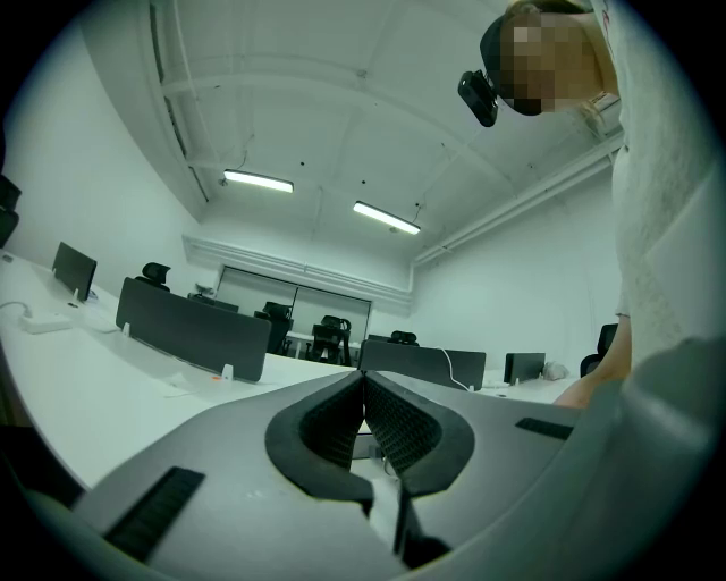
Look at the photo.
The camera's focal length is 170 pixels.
### Under 1 m from the camera, the spot at (474,317)?
No

### Which is closer to where the photo was taken from, the spot at (366,145) or the spot at (263,211)?
The spot at (366,145)

### Has the spot at (322,372) got more than 2.2 m of space between it and the camera?
No

### From the camera's point of view, how much farther is the spot at (403,241) than the spot at (507,230) in m?
1.82 m

